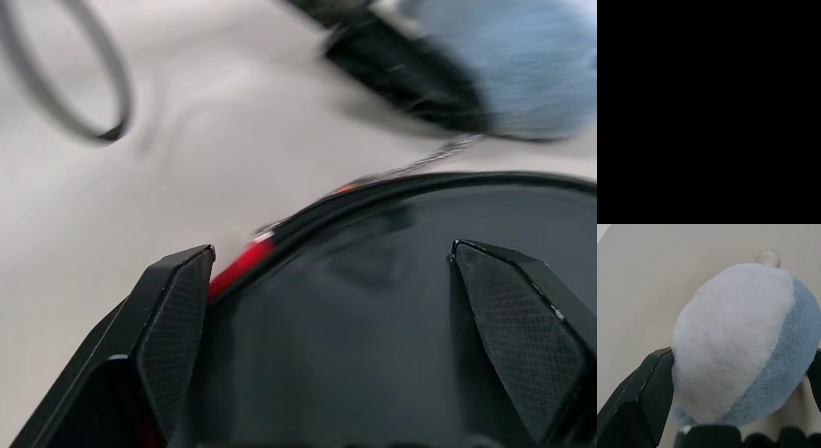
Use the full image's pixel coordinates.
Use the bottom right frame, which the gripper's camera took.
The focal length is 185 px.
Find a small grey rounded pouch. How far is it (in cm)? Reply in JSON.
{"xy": [736, 341], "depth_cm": 7.2}
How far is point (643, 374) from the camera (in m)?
0.07
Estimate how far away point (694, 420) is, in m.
0.09
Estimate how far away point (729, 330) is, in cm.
7.3
